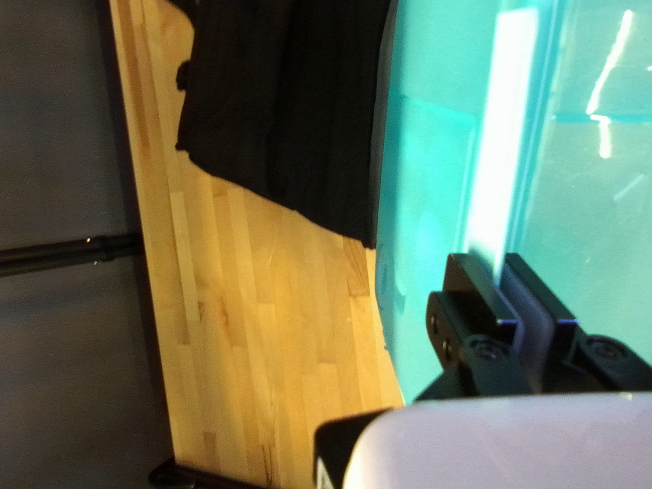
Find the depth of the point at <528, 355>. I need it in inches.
5.1
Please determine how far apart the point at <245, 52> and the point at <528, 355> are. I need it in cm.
47.5
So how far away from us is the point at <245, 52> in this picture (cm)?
52.4
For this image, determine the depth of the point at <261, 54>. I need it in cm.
50.1
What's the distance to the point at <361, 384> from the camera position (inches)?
24.0
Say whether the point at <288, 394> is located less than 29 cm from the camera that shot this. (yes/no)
No.
